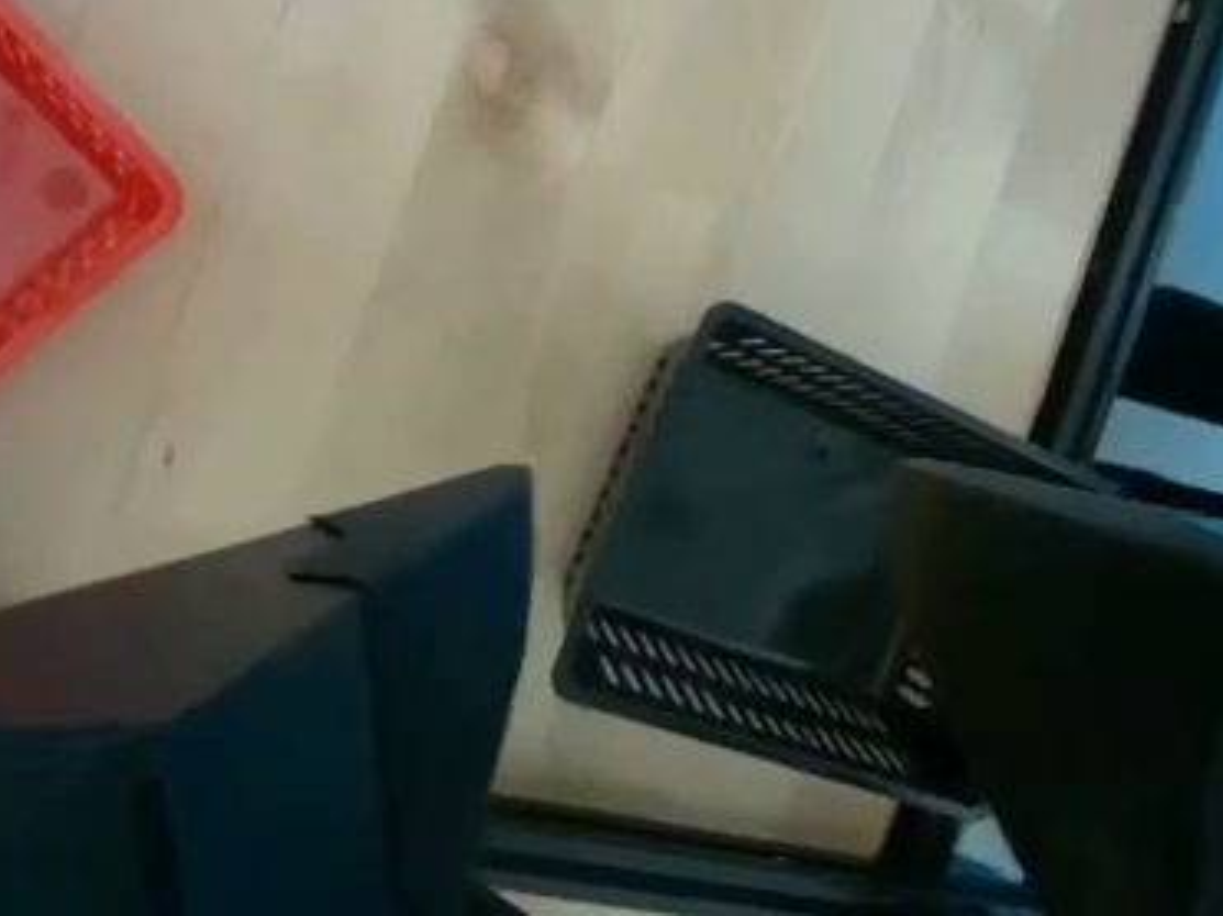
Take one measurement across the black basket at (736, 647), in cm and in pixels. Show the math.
Actual span ≈ 12.4 cm
Edges: (745, 750), (895, 381)
Apparent span = √((895 − 745)² + (750 − 381)²) = 398 px
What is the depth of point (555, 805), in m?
0.368
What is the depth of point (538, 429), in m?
0.344
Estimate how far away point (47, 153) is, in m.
0.278
